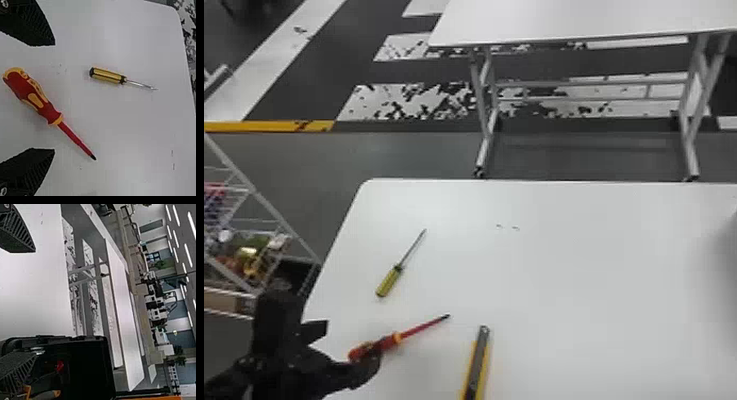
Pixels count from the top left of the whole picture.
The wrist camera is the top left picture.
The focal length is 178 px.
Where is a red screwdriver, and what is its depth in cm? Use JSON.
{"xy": [39, 100], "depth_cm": 24.9}
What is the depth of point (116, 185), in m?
0.349
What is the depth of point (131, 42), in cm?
39.7
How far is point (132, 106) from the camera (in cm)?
38.7
